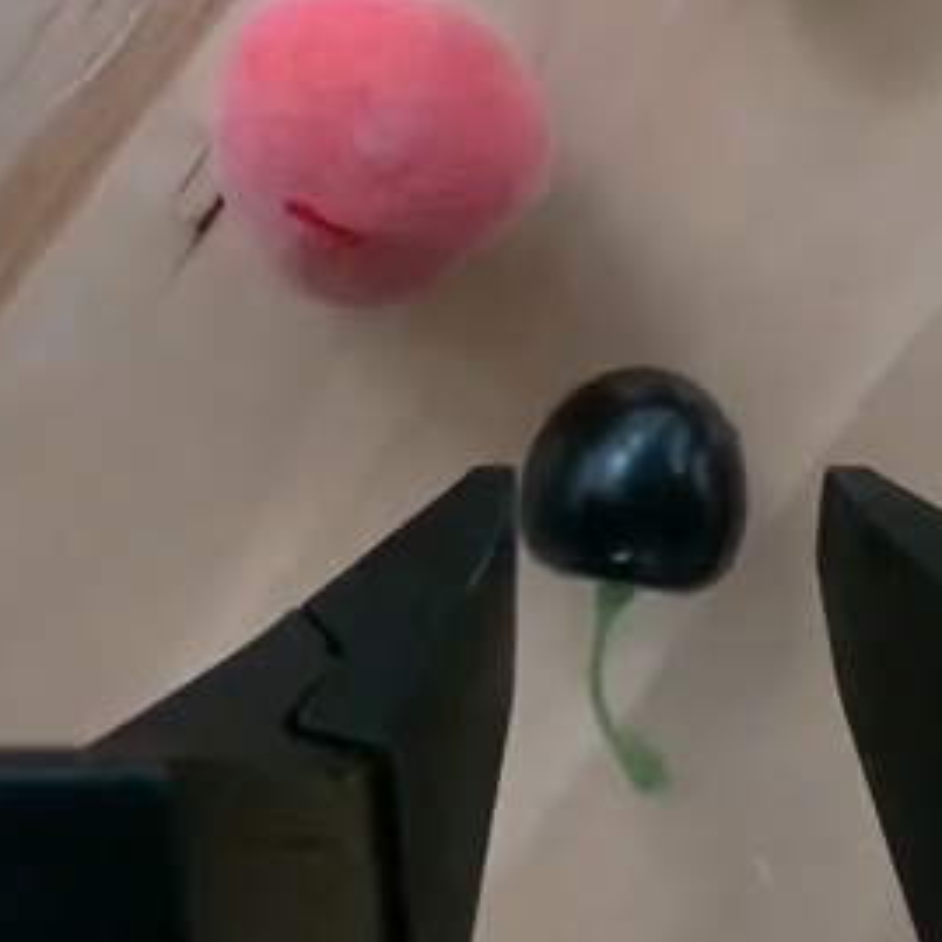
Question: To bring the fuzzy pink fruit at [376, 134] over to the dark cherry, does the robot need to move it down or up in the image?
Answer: down

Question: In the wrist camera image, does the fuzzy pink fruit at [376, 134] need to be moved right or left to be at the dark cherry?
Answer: right

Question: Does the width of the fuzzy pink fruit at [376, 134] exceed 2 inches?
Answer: No

